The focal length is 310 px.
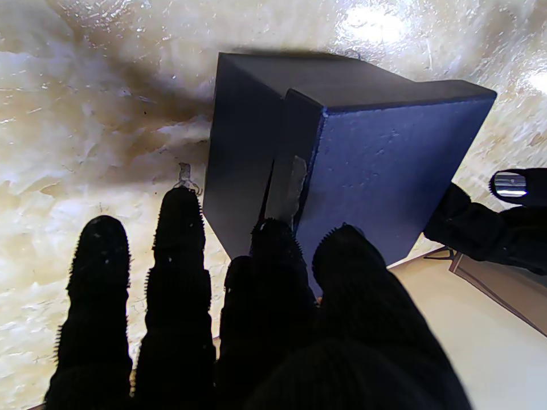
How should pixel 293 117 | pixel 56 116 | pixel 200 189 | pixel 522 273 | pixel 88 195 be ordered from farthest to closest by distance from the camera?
pixel 522 273 → pixel 200 189 → pixel 88 195 → pixel 56 116 → pixel 293 117

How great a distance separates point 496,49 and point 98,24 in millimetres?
372

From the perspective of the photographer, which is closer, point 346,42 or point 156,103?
point 156,103

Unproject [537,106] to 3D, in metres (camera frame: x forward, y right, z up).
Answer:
(0.479, 0.393, 0.147)

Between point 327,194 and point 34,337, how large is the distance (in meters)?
0.28

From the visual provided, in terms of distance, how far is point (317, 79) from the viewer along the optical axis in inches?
6.21

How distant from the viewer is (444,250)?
686 mm

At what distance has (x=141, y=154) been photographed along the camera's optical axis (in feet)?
0.65

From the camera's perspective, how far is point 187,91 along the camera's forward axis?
18.9cm

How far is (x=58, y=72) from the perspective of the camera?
0.488 ft

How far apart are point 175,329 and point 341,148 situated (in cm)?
9.5

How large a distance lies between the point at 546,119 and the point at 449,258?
11.73 inches

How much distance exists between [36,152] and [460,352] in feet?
1.94

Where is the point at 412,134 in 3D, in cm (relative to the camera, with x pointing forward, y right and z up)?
(16.0, 7.0, 3.6)

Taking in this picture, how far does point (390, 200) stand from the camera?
0.617 feet

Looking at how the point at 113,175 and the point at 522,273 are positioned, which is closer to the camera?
the point at 113,175

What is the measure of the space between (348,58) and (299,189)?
153mm

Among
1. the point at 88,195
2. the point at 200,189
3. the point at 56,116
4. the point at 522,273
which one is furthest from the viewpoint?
the point at 522,273

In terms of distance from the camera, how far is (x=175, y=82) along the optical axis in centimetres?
18.2

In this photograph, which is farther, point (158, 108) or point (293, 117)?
point (158, 108)

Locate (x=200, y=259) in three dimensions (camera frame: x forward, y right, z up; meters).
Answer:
(0.102, -0.024, -0.018)

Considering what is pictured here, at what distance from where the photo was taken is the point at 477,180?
542mm

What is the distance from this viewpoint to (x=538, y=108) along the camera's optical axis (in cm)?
48.4
